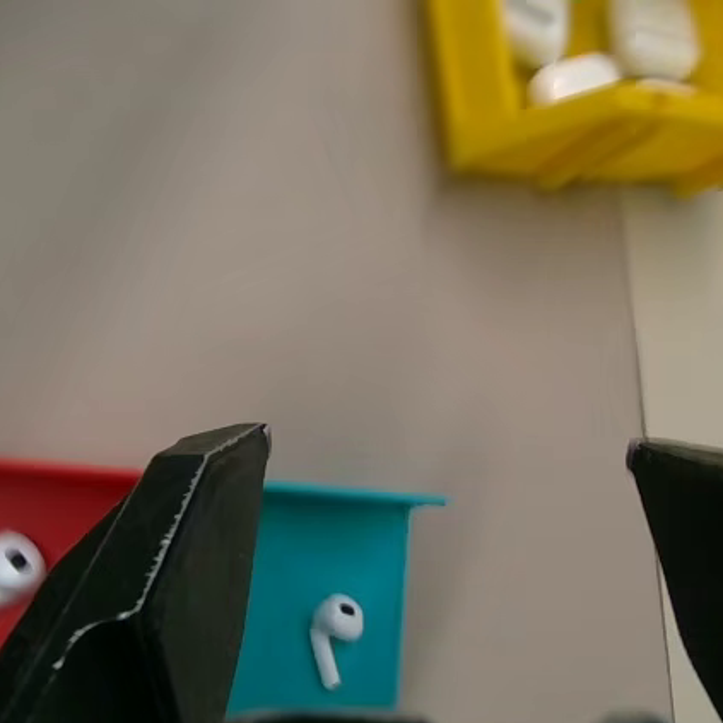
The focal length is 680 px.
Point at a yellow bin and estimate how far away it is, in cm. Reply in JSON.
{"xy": [643, 130], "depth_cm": 25.7}
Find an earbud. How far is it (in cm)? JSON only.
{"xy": [327, 638], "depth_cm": 22.7}
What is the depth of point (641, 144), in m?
0.274
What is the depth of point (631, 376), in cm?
32.6
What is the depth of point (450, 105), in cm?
27.2
